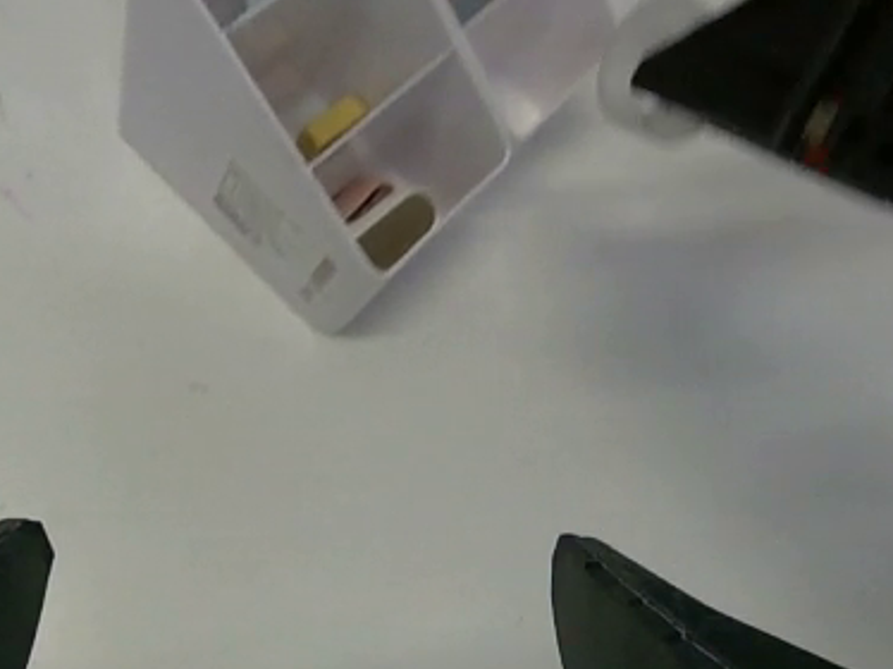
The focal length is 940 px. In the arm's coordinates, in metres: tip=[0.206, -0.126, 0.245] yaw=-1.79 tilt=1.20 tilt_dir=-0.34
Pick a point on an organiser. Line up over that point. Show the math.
Organiser: pixel (430, 99)
Where the gripper would land: (139, 655)
Offset right in the image ≈ 0.099 m
Offset up in the image ≈ 0.229 m
Image right, in the arm's axes = (cos(yaw), sin(yaw)) = (cos(-1.79), sin(-1.79)) = (-0.217, -0.976)
Image up, in the arm's axes = (-sin(yaw), cos(yaw)) = (0.976, -0.217)
Move = offset right × image right + offset up × image up = 0.099 × (-0.217, -0.976) + 0.229 × (0.976, -0.217) = (0.202, -0.146) m
Goal = tip + move = (0.206, -0.126) + (0.202, -0.146) = (0.408, -0.272) m
Distance to move = √(0.202² + (-0.146)²) = 0.249 m
Lined up already (within 0.02 m)? 0.249 ≥ 0.02, so no
